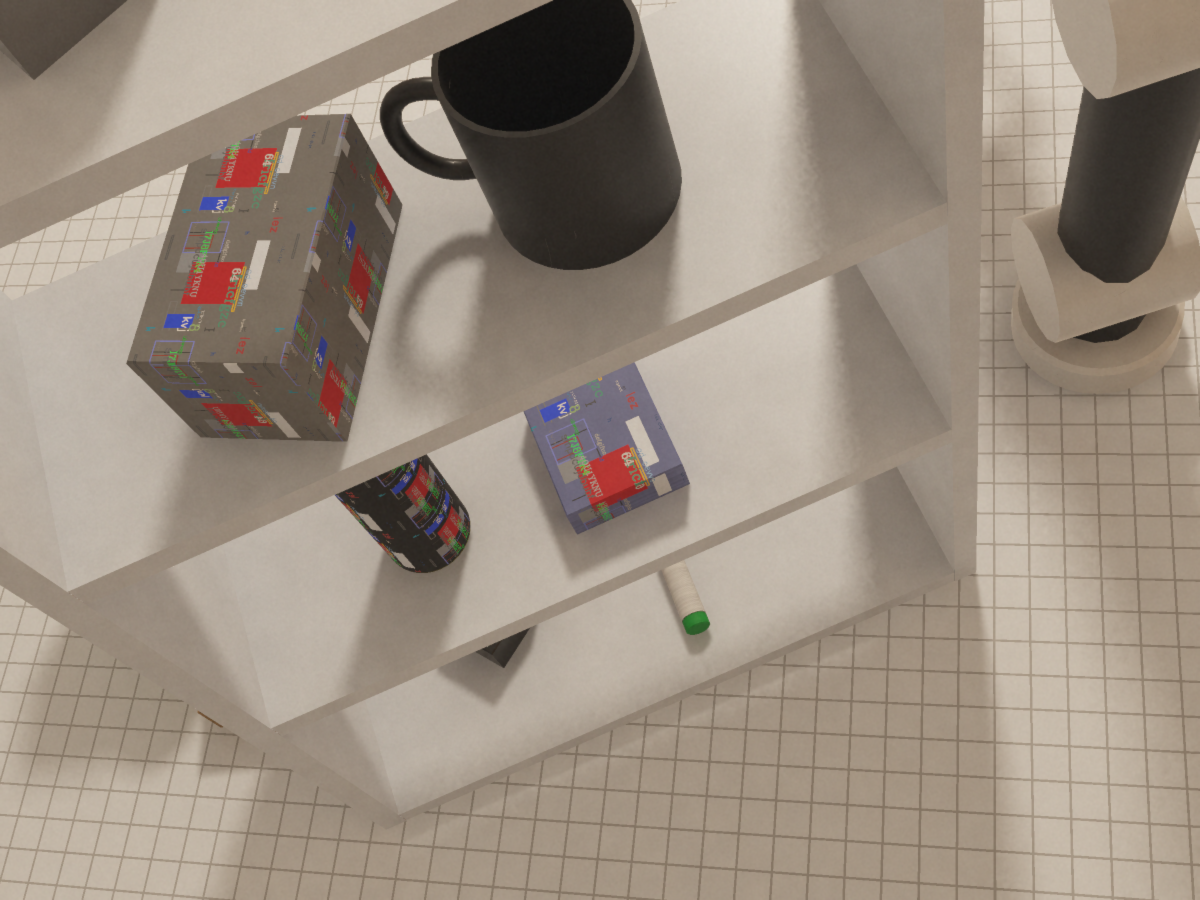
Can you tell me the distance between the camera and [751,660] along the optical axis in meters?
1.038

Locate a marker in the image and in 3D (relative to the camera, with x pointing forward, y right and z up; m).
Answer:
[686,598], at (1.050, 0.061, -0.106)

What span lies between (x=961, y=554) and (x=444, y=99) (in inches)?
21.66

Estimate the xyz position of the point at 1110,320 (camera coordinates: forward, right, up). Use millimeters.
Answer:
(1019, 352, 89)

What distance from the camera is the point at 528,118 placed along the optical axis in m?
0.702

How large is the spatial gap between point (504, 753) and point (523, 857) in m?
0.073

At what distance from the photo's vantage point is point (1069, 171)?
924mm

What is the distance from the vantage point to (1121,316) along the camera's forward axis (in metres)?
1.018

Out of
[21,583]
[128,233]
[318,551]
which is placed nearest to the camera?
[21,583]

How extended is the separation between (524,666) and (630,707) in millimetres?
86

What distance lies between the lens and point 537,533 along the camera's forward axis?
34.26 inches

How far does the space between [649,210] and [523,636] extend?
49.3 cm

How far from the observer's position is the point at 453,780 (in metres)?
1.047

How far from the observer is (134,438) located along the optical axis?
2.261 ft

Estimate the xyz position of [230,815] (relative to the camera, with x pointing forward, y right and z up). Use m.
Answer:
(1.090, -0.273, -0.270)

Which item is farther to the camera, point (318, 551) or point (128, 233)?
point (128, 233)

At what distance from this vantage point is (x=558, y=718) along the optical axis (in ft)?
3.446

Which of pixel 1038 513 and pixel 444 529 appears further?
pixel 1038 513
